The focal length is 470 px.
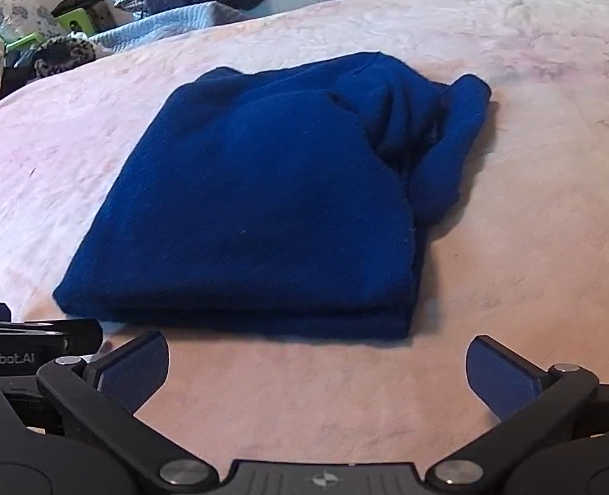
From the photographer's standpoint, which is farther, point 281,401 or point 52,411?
point 281,401

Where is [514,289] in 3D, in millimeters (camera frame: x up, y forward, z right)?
(-20, 194, 94)

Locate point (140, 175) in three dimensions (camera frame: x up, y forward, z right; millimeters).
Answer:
(45, 281, -105)

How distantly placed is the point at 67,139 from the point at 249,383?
1.449 ft

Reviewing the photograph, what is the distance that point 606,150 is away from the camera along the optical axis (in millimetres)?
245

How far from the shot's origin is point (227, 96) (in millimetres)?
348

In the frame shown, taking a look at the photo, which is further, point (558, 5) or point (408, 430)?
point (558, 5)

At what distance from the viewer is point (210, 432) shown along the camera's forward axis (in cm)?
18.1

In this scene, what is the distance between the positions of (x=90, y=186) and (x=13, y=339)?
0.265 meters

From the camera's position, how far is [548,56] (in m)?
0.364

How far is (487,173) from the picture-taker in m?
0.260

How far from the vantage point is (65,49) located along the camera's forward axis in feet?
2.854

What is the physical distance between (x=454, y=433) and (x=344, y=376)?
0.171ft

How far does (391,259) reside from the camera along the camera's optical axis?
193 mm

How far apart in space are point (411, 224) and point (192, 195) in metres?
0.125

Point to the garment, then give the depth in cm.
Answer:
(267, 196), 24.0 cm

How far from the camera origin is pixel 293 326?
20.7 centimetres

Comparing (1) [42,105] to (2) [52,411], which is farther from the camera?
(1) [42,105]
